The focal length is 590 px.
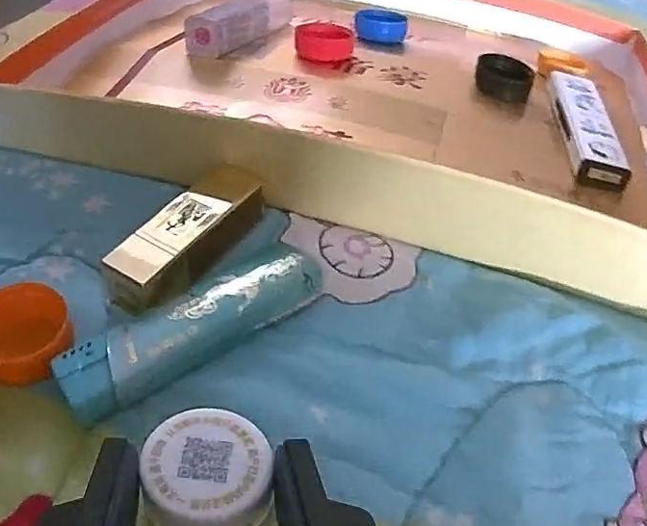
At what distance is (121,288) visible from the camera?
0.545 ft

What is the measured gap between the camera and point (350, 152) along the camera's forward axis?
0.605 feet

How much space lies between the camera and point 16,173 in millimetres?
217

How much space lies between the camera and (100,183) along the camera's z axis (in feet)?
0.706

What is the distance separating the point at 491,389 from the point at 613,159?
131 mm

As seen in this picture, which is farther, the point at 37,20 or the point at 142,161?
the point at 37,20

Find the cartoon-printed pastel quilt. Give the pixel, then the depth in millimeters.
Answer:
(559, 414), 155 millimeters

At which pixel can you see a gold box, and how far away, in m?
[186, 238], 0.173 m

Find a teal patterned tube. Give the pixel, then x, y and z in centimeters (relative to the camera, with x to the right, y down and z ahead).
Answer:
[194, 334], at (-3.5, 1.9, 15.6)

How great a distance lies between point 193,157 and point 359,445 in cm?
11.7

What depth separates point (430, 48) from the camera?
0.315m

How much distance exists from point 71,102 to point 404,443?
16.6 centimetres

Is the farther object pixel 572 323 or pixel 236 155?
pixel 236 155

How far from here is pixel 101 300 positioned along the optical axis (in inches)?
6.83

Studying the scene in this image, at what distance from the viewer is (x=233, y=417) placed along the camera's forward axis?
0.412 feet

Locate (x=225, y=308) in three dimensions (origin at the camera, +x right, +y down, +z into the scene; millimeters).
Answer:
(-27, 13, 162)

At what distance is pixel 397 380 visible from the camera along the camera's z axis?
16.0 cm

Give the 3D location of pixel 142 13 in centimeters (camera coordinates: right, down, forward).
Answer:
(-10.2, -15.1, 32.2)

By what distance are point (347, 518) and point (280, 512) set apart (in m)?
0.017

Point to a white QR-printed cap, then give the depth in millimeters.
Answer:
(210,477), 115 millimeters

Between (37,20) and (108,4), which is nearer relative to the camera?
(108,4)

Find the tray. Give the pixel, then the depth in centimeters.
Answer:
(357, 183), 19.2 centimeters
